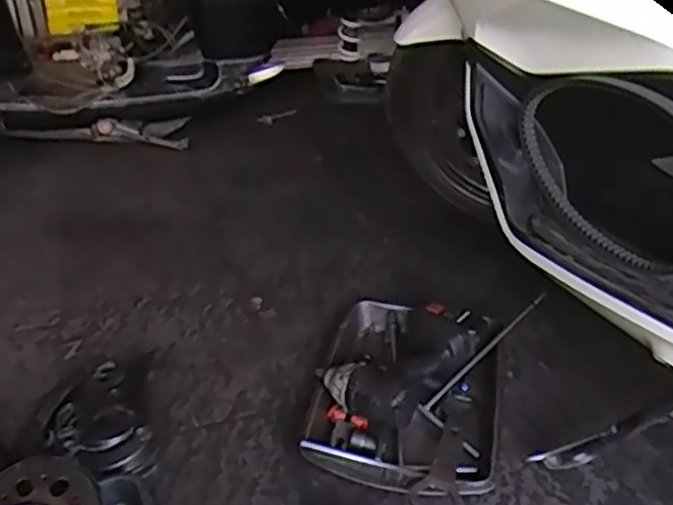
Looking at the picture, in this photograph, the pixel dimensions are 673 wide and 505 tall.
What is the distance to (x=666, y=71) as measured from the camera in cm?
80.1

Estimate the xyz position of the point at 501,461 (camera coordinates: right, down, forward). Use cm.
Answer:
(21.0, 26.5, 88.4)

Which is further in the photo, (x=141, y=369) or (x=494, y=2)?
(x=141, y=369)

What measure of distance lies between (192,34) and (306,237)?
55.9 centimetres

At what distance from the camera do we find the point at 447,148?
1278mm

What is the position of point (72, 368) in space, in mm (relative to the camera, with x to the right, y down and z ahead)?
(-386, 169, 1031)

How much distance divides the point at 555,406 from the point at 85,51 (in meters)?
1.23

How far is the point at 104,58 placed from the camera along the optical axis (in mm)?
1551

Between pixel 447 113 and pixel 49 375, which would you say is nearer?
pixel 49 375

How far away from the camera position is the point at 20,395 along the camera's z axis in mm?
975

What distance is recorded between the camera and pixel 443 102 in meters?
1.24

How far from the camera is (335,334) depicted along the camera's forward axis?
3.426 ft

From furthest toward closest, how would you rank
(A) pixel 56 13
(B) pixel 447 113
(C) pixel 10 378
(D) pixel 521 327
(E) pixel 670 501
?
1. (A) pixel 56 13
2. (B) pixel 447 113
3. (D) pixel 521 327
4. (C) pixel 10 378
5. (E) pixel 670 501

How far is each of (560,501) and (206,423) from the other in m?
0.47

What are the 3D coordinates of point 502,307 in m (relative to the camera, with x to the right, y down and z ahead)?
(0.283, 0.094, 1.186)

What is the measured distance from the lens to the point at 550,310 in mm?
1174

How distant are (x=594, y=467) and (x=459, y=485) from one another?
0.20 m

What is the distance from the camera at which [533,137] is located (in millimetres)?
947

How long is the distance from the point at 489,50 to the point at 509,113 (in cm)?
9.2

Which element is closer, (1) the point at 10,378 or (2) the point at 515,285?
(1) the point at 10,378

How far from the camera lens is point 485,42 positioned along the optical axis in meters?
0.95

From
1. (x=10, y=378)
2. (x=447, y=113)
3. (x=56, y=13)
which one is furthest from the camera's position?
(x=56, y=13)

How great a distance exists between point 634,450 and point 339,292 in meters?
0.49
